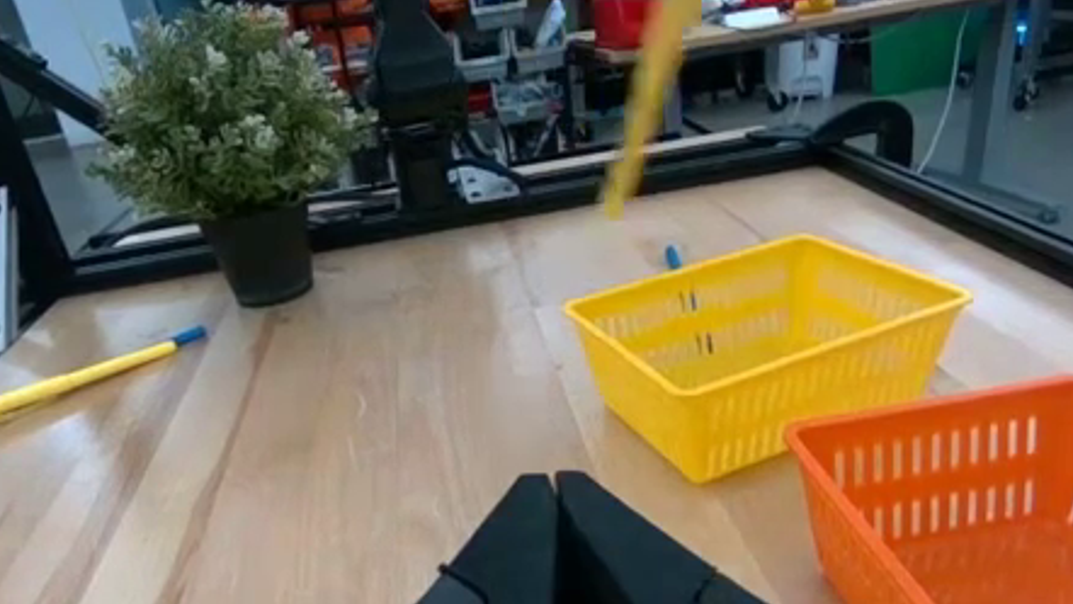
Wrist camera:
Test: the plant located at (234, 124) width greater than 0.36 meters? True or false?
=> false
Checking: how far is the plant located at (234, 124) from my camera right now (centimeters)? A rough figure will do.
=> approx. 52 centimeters
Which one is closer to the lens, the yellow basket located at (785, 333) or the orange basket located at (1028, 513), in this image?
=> the orange basket
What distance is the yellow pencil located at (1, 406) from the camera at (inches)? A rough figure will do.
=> approx. 20 inches
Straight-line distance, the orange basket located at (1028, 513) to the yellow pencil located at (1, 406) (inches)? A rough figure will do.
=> approx. 22 inches
